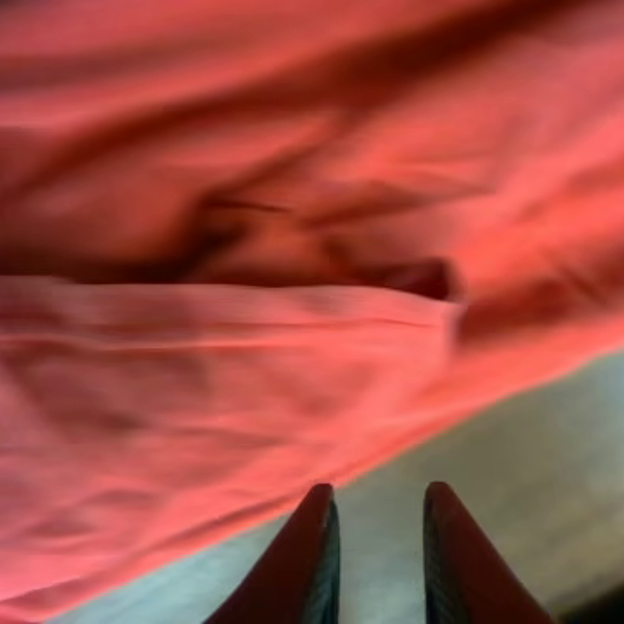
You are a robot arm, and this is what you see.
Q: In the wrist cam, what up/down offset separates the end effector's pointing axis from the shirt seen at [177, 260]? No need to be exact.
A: Up 2 cm.
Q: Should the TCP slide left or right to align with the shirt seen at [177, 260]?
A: Left.
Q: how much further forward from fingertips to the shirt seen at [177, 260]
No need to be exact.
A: 6 cm.
